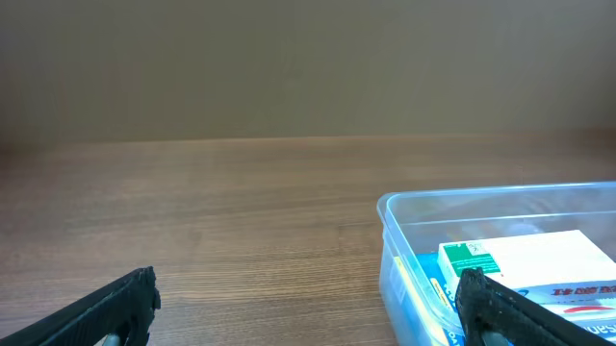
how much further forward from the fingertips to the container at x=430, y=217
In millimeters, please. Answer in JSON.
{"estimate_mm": 174}
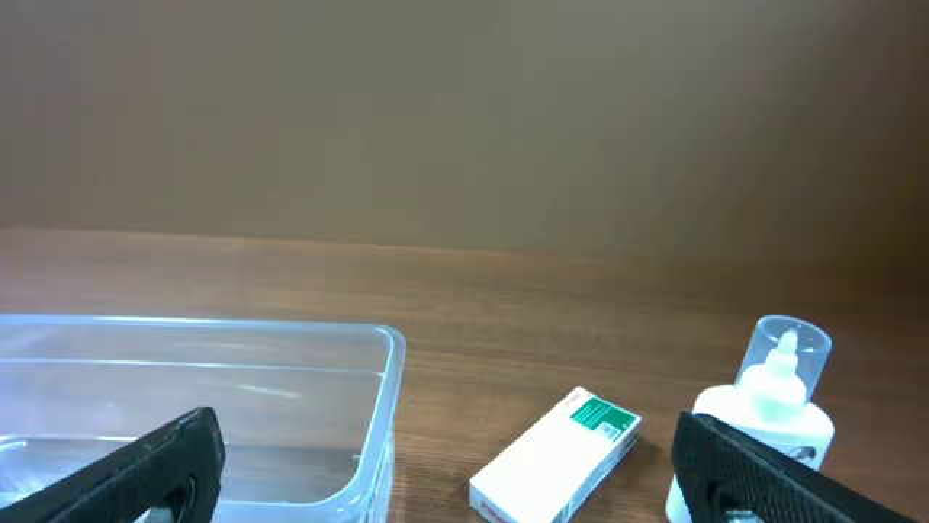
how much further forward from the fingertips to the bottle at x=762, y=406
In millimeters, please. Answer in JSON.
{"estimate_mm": 103}
